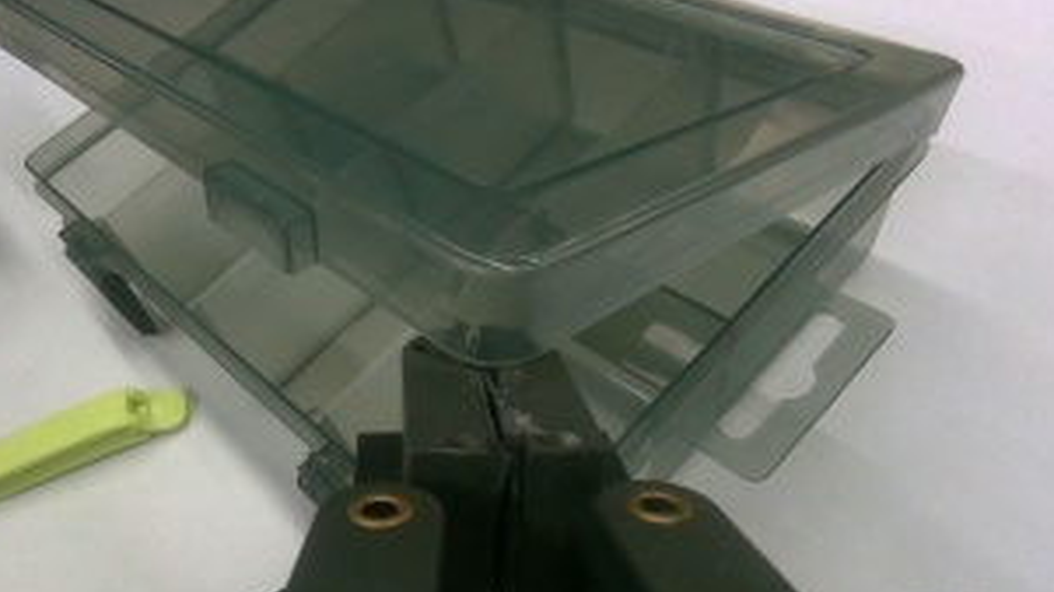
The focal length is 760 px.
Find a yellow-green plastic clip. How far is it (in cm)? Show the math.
Location: (124, 418)
Edge pixels: (63, 409), (85, 465)
Apparent size = sqrt((85 - 63)^2 + (465 - 409)^2) = 60 px
True size: about 1.6 cm
Depth = focal length * true size / apparent size = 760 * 1.6 / 60 = 20.3 cm
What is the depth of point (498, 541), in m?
0.08
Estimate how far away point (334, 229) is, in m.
0.10
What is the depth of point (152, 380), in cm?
22.1
